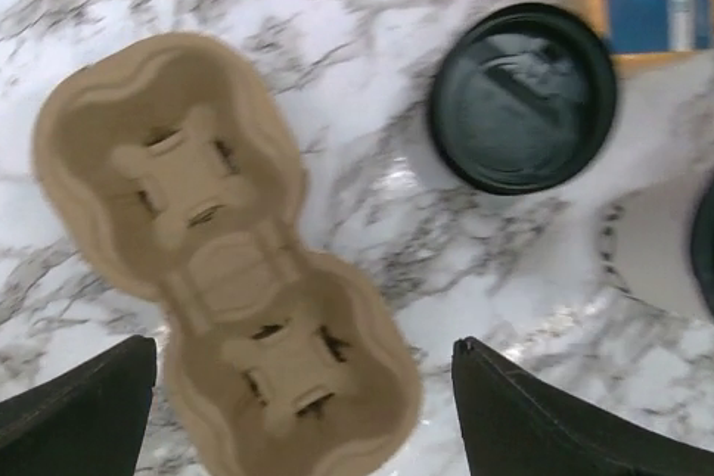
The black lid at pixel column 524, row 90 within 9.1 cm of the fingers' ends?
No
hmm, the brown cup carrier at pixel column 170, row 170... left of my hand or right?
My answer: left.
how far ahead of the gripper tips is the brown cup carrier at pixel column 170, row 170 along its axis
About 14.5 cm, forward only.
